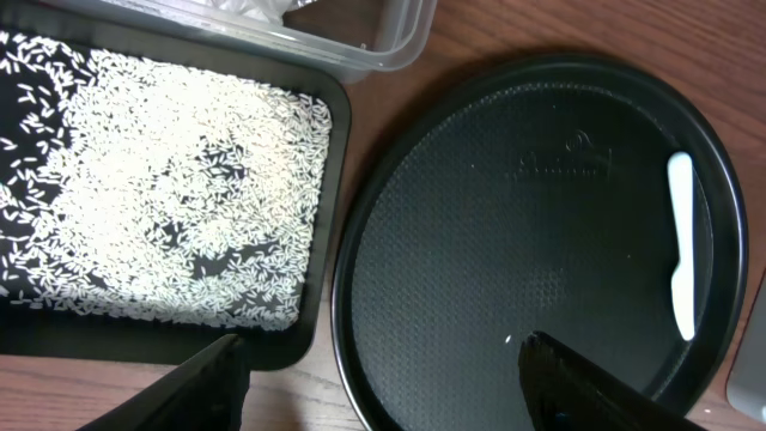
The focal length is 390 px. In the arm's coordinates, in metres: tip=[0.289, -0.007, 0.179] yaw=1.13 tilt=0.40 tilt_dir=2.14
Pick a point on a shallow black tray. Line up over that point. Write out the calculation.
Shallow black tray: pixel (38, 333)
Where the gripper would land: (328, 232)
Error right in the picture ≈ -0.176 m
Error up in the picture ≈ -0.058 m
Picture right, in the arm's axes = (cos(yaw), sin(yaw)) = (cos(1.13), sin(1.13)) = (0.427, 0.904)
Picture up, in the arm's axes = (-sin(yaw), cos(yaw)) = (-0.904, 0.427)
Move = error right × picture right + error up × picture up = -0.176 × (0.427, 0.904) + (-0.058) × (-0.904, 0.427) = (-0.023, -0.184) m
New position = tip + move = (0.289, -0.007) + (-0.023, -0.184) = (0.266, -0.191) m
Length of the move = √((-0.023)² + (-0.184)²) = 0.185 m
Already lined up (within 0.02 m)? 0.185 ≥ 0.02, so no
